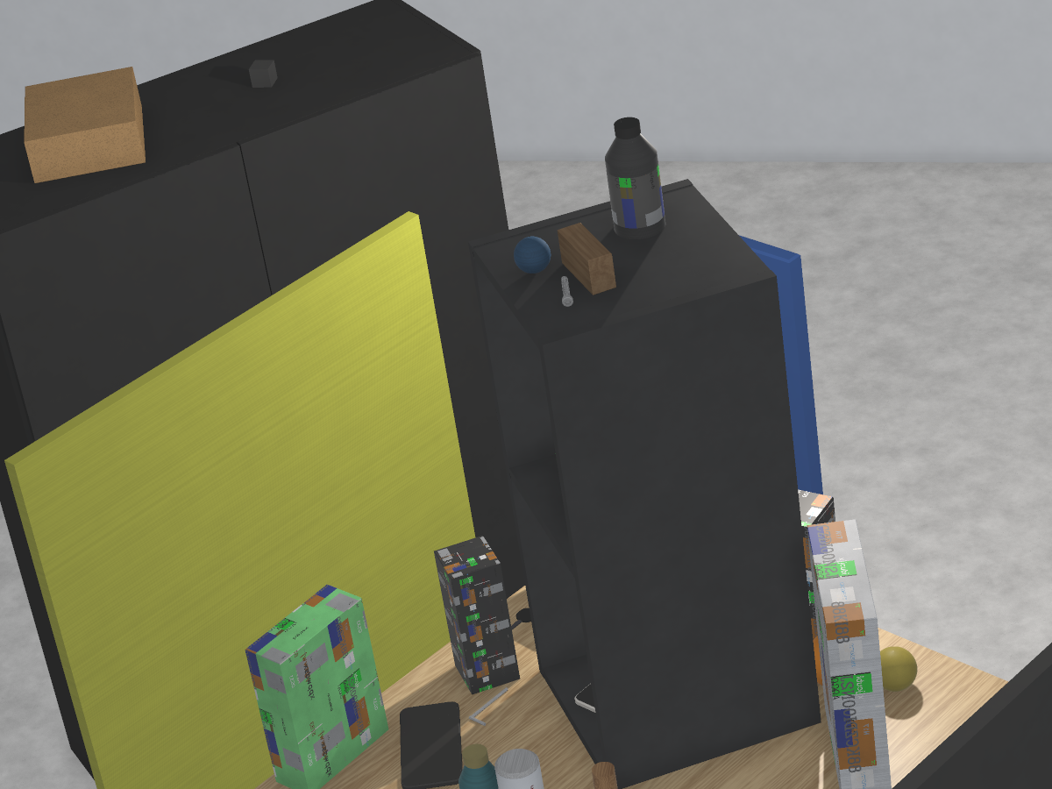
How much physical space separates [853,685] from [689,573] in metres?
0.234

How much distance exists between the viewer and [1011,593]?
5064 mm

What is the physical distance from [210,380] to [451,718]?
558 mm

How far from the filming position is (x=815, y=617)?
11.694 ft

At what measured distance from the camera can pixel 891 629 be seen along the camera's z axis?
16.487 ft

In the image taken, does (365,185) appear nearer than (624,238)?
No

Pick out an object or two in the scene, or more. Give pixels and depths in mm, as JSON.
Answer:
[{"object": "block", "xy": [586, 259], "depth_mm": 3136}, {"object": "key", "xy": [522, 617], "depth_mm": 3744}]

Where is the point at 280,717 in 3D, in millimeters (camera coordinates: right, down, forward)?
(-304, 399, 3441)

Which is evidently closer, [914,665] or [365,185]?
[914,665]

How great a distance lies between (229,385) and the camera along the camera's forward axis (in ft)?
12.254

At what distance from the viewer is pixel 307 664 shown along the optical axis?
3.420m

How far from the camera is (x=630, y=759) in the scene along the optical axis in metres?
3.408

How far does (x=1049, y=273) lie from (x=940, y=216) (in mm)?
358

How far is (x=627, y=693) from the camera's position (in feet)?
11.012

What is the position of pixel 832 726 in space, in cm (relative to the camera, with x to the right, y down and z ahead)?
(36.8, 39.9, 335.0)

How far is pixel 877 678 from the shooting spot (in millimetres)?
3229

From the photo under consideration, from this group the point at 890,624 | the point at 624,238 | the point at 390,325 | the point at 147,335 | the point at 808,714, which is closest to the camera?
the point at 624,238

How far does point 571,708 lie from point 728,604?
0.313 meters
